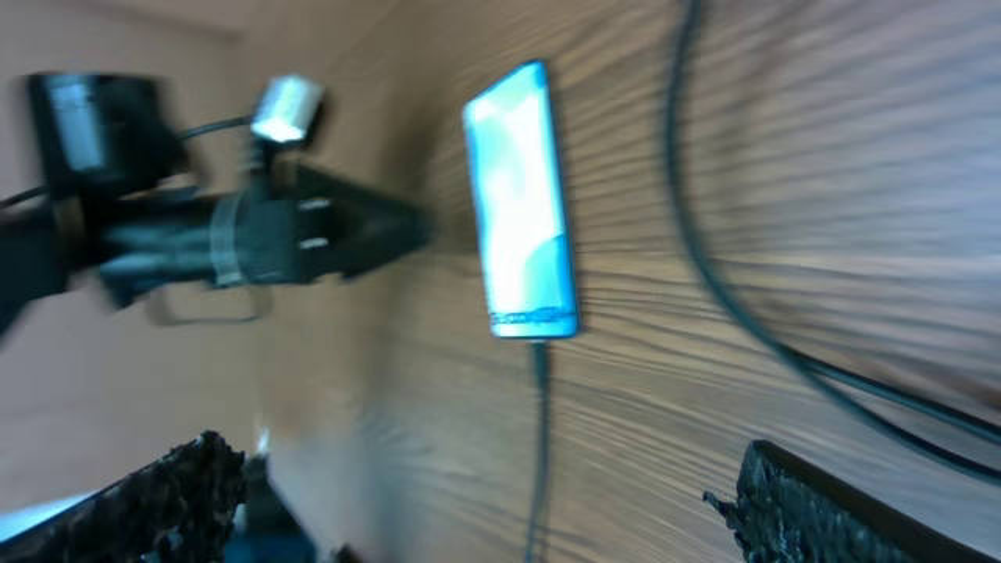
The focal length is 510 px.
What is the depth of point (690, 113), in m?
0.220
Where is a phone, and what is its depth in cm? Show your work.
Location: (526, 251)
Edge pixels: (502, 79), (537, 338)
Apparent size = √((537 - 502)² + (338 - 79)²) = 261 px
Actual size ≈ 15.6 cm
Distance from the camera = focal length · actual size / apparent size = 510 · 15.6 / 261 = 30.5 cm
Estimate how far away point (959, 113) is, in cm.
15.2
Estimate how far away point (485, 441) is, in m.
0.369
